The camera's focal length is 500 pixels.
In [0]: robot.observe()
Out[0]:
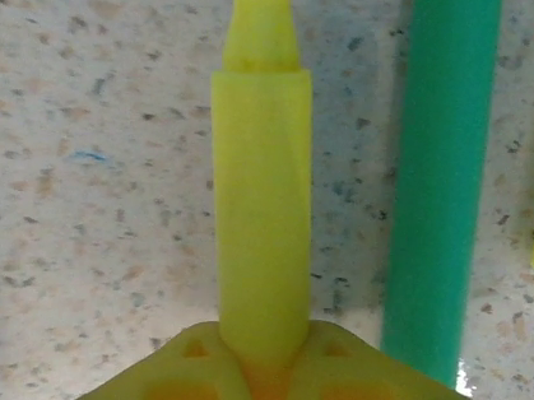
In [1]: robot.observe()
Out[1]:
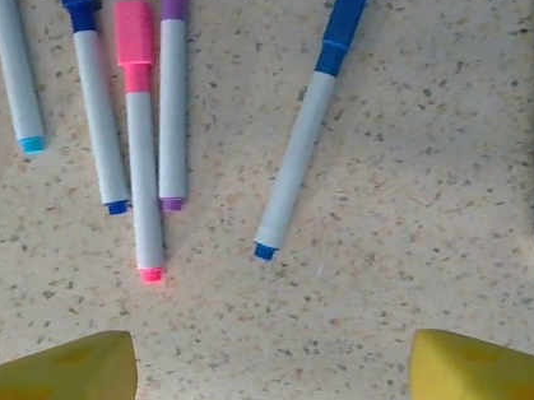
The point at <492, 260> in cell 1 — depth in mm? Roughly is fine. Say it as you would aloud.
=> One hundred ninety-one millimetres
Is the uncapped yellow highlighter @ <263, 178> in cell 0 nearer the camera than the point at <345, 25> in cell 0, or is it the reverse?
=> The uncapped yellow highlighter @ <263, 178> in cell 0
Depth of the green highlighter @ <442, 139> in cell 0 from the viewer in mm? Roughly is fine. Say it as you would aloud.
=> Eighty-five millimetres
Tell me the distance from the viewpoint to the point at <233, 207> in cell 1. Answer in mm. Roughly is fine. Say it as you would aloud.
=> One hundred ninety-five millimetres
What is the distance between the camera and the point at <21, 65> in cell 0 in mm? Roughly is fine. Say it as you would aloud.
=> Ninety-nine millimetres
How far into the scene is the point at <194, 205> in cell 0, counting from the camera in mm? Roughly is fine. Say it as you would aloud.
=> One hundred four millimetres
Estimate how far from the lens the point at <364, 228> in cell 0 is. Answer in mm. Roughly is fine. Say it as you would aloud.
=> One hundred three millimetres
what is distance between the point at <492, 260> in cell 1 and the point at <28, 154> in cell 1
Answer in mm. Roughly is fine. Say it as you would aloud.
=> One hundred eighty-seven millimetres
